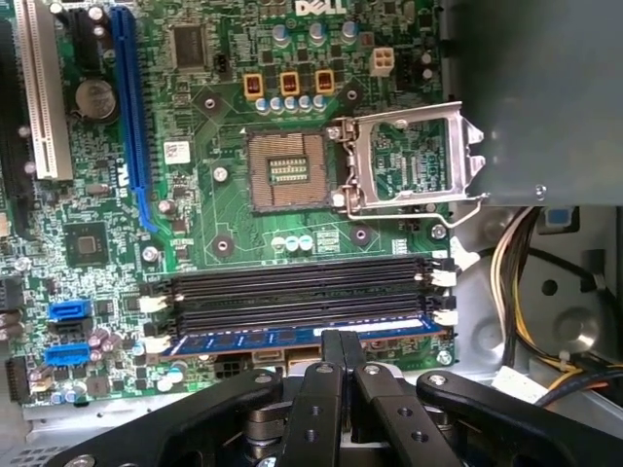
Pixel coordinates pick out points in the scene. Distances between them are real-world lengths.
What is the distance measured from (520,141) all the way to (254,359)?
0.163m

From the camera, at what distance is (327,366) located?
12.2cm

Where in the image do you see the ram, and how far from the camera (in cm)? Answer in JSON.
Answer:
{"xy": [282, 340], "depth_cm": 19.2}

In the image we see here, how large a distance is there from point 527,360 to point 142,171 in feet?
0.783

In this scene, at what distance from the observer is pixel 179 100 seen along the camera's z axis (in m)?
0.199

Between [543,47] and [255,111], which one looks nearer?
[543,47]

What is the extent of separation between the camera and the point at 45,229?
201 millimetres

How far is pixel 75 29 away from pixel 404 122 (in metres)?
0.171

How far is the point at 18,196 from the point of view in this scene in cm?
19.7

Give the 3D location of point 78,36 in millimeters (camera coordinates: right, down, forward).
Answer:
(-117, -101, 190)

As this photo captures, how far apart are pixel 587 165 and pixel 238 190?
0.500 ft

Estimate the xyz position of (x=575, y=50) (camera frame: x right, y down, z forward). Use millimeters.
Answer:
(85, -61, 123)

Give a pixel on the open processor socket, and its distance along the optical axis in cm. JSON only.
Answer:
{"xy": [286, 169], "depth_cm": 20.5}

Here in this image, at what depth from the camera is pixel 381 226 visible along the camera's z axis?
210 mm

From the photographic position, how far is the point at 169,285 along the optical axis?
194 millimetres

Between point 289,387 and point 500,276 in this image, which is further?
point 500,276

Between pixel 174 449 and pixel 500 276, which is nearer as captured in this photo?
pixel 174 449

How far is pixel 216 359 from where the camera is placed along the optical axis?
0.689 feet

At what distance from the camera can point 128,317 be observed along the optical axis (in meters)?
0.208
